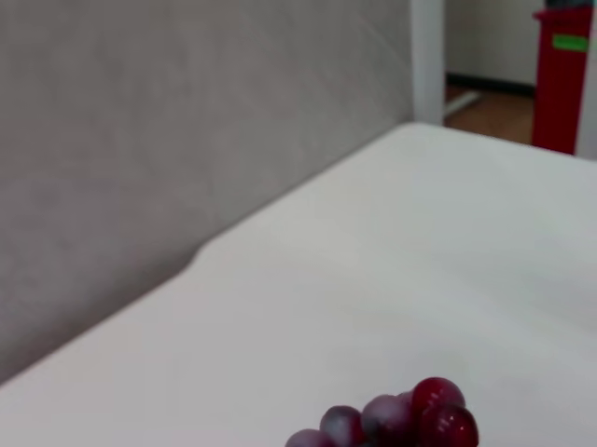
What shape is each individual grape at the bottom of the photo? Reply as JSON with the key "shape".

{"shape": "round"}

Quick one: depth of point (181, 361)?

It's about 51.6 cm away.

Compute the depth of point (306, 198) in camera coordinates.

Around 71.6 cm.

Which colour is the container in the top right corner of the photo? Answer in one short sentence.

The container is red.

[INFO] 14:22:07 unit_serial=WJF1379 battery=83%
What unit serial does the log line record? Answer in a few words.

WJF1379

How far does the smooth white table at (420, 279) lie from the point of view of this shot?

Looks like 55.1 cm.

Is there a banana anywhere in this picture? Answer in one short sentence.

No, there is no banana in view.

